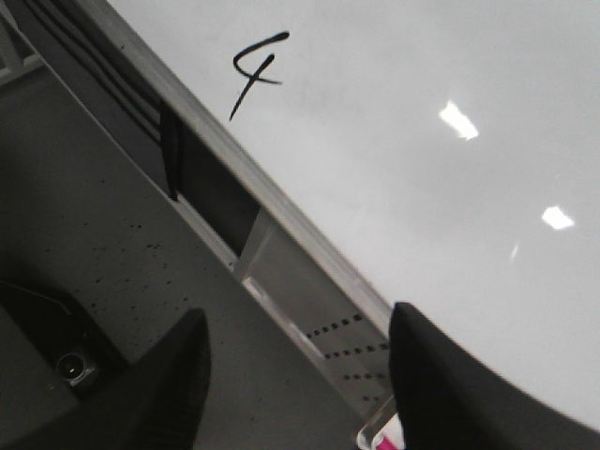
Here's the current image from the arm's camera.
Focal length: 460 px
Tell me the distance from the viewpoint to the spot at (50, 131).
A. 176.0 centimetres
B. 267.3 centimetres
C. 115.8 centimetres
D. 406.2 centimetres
C. 115.8 centimetres
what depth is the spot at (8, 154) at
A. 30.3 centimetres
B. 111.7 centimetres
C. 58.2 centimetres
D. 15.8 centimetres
B. 111.7 centimetres
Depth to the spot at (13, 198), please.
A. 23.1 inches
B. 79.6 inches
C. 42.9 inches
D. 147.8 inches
C. 42.9 inches
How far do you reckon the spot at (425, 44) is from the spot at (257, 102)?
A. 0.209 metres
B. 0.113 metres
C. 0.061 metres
B. 0.113 metres
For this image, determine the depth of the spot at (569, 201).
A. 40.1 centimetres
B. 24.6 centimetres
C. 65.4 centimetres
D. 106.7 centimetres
B. 24.6 centimetres
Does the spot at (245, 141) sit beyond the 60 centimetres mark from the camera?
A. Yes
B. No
B. No
